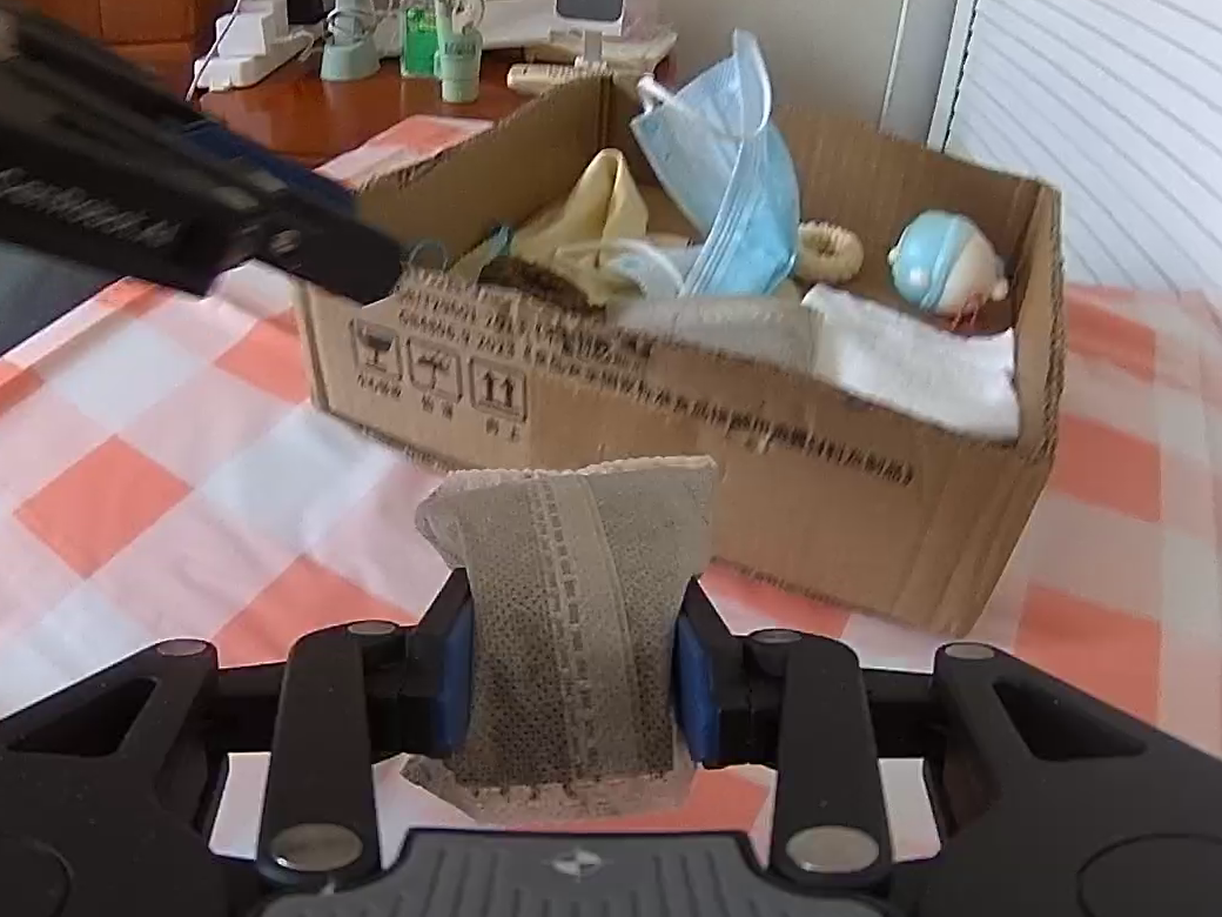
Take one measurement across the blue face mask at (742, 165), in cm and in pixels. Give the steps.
Physical size ≈ 5.8 cm
Opposite edges: (664, 189), (787, 152)
Size in pixels = √((787 − 664)² + (189 − 152)²) = 128 px
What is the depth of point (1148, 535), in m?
0.286
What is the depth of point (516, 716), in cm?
11.9
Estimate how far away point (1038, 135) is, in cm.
71.2
